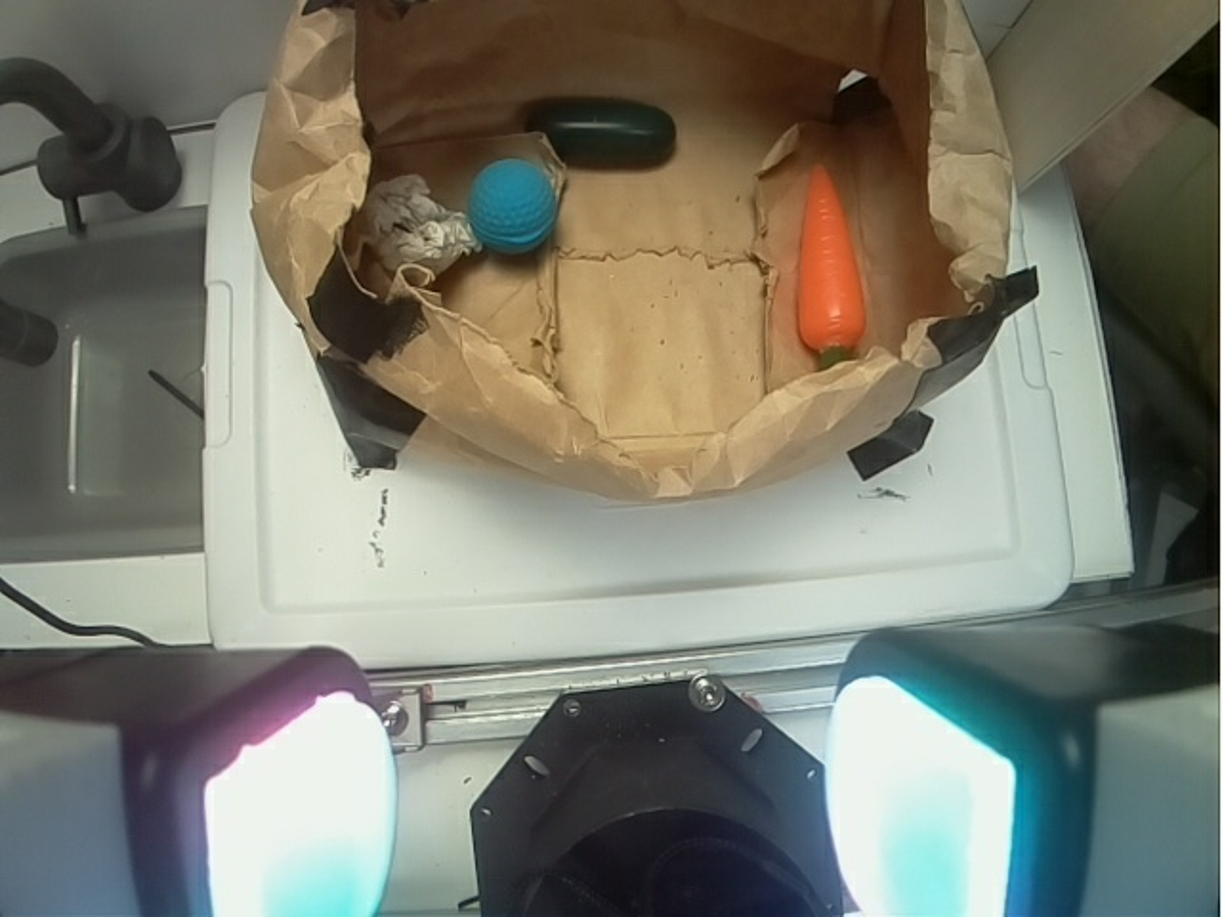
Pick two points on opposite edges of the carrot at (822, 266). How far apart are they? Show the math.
Real size ~ 2.6 cm
Endpoints: (800, 266), (856, 266)
Size in pixels = 856 - 800 = 56 px
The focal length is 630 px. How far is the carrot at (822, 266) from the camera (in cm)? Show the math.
Depth = focal length * real size / size in pixels = 630 * 2.6 / 56 = 29.2 cm
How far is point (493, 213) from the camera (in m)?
0.275
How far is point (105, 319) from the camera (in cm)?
33.1
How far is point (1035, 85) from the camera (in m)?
0.267
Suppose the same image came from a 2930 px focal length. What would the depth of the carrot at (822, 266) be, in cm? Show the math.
Depth = focal length * real size / size in pixels = 2930 * 2.6 / 56 = 136.0 cm
